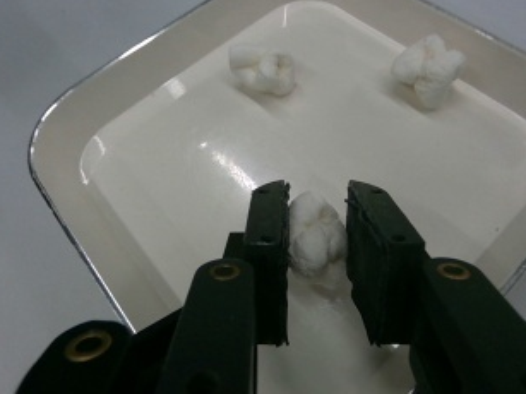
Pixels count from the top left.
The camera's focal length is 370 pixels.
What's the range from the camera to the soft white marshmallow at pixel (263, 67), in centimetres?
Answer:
13.5 centimetres
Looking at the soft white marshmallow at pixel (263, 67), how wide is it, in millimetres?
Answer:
15 millimetres
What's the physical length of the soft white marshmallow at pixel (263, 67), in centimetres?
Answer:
2.4 centimetres
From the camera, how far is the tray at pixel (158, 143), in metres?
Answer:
0.146 metres
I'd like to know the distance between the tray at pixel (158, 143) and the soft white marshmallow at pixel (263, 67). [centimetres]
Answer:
5.0 centimetres
